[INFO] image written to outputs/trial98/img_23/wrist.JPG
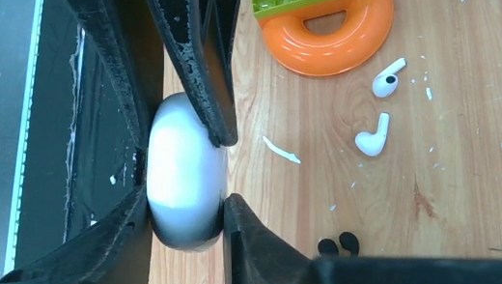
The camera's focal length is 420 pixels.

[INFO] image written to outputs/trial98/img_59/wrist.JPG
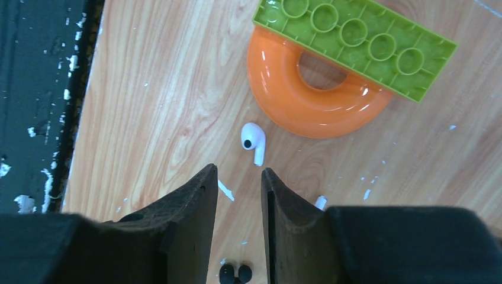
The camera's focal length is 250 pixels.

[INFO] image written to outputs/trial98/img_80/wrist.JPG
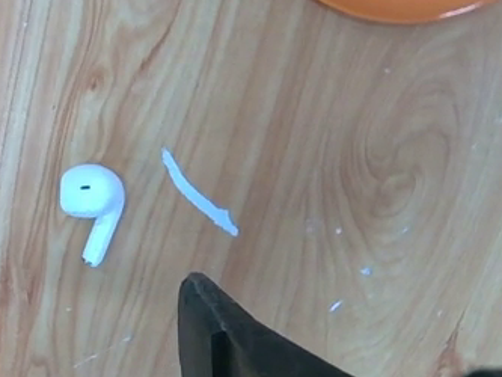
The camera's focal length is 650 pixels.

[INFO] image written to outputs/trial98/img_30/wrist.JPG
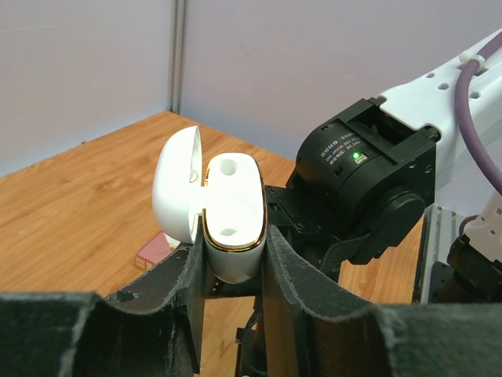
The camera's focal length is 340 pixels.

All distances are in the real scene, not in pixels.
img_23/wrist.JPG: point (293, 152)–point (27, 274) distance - 9.7 inches
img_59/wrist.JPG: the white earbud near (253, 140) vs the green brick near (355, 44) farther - The white earbud
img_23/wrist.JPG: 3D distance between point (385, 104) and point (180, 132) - 8.3 inches
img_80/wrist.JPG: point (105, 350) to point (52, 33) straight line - 3.9 inches
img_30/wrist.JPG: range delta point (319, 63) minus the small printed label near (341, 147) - 21.5 inches
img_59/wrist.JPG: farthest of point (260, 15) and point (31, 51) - Point (31, 51)
